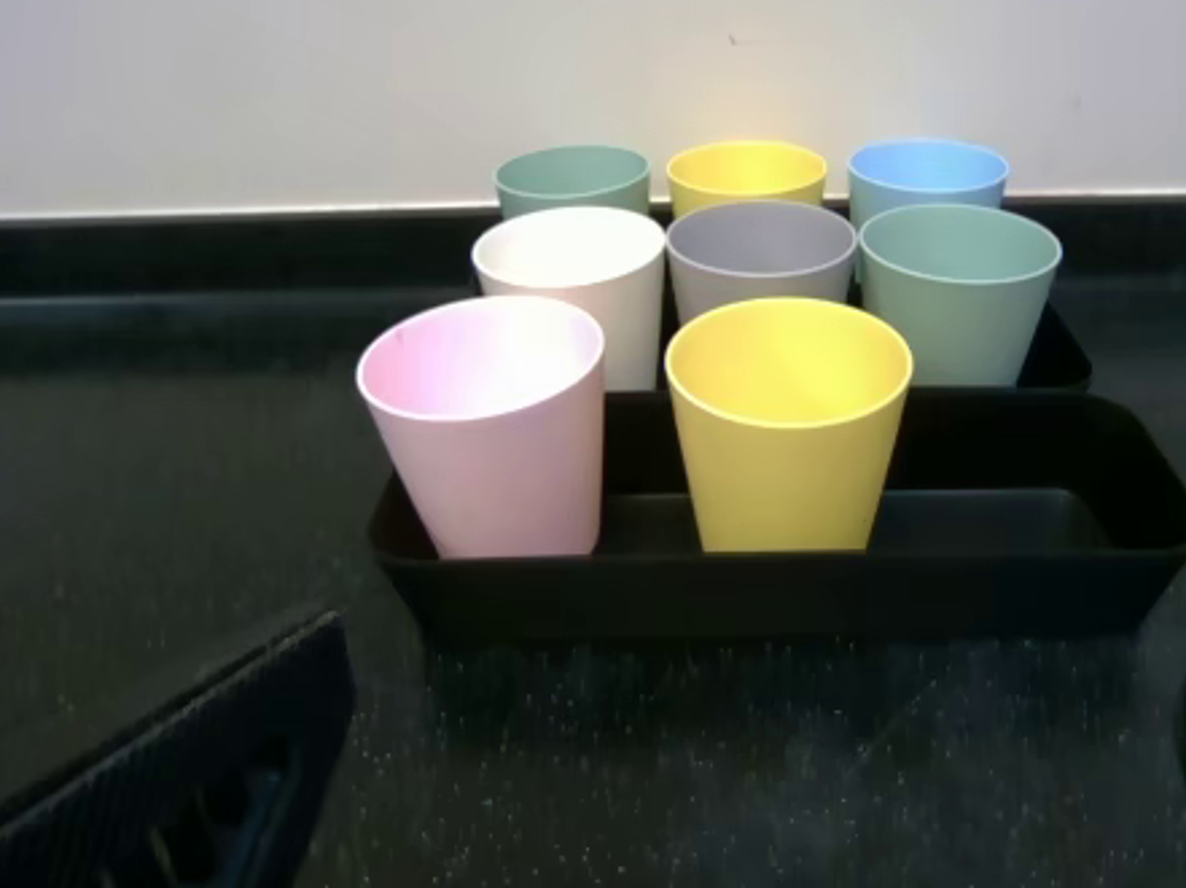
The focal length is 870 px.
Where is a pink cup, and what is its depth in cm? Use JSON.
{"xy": [482, 372], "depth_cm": 28.8}
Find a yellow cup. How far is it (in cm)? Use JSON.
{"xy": [786, 367], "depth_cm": 29.6}
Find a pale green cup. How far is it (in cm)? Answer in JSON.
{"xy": [961, 259], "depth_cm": 35.8}
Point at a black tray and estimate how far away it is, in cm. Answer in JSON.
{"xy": [1039, 526], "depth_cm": 32.4}
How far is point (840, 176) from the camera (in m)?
0.47
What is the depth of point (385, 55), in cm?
43.9
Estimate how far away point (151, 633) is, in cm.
29.2
